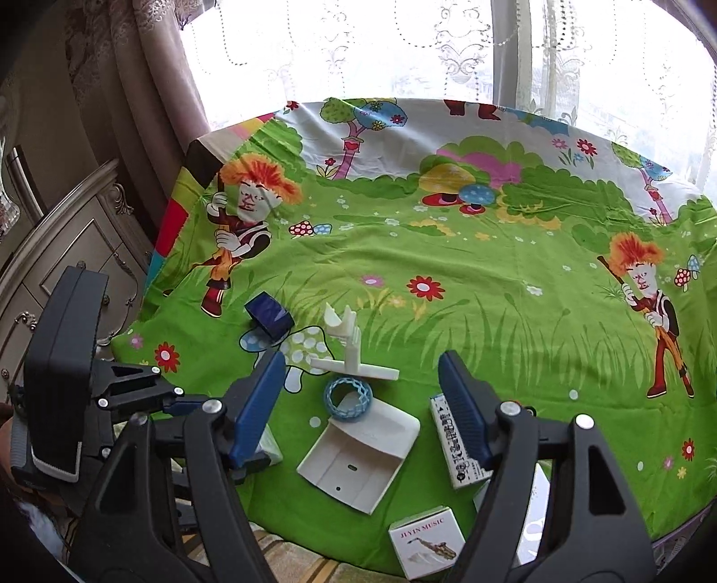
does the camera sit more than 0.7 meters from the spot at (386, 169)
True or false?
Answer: false
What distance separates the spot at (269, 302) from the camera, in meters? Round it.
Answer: 0.27 meters
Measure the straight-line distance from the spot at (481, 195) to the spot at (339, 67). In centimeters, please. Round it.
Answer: 39 centimeters
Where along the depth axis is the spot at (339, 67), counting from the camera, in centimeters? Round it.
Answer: 45 centimeters
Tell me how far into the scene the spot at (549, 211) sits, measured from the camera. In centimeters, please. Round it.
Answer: 34 centimeters
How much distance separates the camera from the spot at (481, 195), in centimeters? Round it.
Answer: 39 centimeters
